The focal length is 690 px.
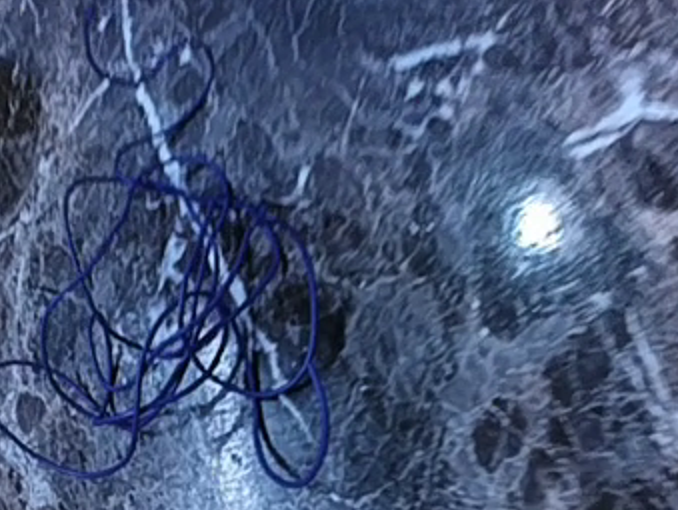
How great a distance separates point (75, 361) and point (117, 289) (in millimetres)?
31

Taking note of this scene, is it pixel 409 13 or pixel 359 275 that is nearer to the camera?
pixel 359 275

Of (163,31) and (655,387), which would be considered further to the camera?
(163,31)

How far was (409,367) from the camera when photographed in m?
0.193

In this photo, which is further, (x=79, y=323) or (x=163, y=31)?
(x=163, y=31)

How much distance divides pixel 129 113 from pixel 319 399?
0.515 feet

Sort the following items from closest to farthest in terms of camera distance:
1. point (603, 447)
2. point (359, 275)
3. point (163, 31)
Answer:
point (603, 447), point (359, 275), point (163, 31)

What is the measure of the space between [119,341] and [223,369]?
47 mm

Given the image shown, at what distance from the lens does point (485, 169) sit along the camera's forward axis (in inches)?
8.19

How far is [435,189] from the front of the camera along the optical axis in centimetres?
21.2

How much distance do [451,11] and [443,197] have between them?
3.04 inches

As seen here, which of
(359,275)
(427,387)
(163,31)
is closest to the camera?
(427,387)

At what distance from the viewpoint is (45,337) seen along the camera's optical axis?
25.1 cm

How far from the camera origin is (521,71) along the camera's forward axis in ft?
0.712

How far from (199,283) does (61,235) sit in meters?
0.079

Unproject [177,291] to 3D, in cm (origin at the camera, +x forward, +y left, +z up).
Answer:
(23.4, 5.6, -1.2)

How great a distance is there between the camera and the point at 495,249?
196mm

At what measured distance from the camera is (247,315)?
0.721 ft

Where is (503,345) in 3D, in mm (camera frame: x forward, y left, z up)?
(185, -45, -25)

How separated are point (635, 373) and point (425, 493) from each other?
2.57 inches

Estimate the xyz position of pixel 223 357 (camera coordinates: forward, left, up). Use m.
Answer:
(0.217, 0.037, -0.033)

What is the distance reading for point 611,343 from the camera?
0.569ft

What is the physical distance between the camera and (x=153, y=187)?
25.8cm
